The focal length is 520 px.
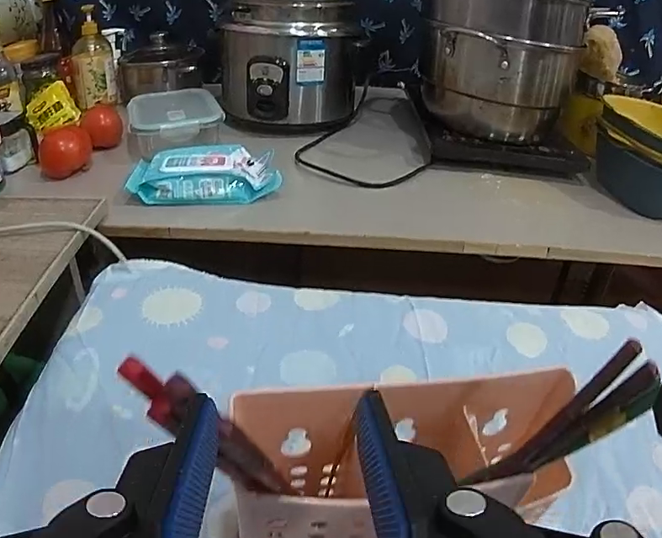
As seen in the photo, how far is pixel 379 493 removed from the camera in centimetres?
9.2

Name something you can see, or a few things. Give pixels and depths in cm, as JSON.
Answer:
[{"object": "red chopsticks", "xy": [166, 397], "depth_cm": 13.2}]

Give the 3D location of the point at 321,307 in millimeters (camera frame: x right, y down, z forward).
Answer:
(-9, 39, 522)

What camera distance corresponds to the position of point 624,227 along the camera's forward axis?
690mm

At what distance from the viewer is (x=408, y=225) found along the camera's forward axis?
0.640 metres

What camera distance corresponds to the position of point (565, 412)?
19.7 cm

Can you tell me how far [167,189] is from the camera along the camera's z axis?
63.9 centimetres

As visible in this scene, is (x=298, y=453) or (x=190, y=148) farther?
(x=190, y=148)

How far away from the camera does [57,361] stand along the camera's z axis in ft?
1.410

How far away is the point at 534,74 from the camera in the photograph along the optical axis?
0.709 metres

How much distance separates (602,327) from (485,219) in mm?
218

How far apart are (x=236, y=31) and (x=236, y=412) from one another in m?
0.718

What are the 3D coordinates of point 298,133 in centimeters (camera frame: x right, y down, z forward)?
(-5.4, -23.4, 87.1)

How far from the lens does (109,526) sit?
0.220 feet

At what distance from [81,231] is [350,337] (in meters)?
0.326

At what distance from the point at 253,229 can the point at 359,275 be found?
154 millimetres

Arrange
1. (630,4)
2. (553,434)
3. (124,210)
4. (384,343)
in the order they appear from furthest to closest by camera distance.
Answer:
(630,4)
(124,210)
(384,343)
(553,434)

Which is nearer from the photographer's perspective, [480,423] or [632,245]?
[480,423]
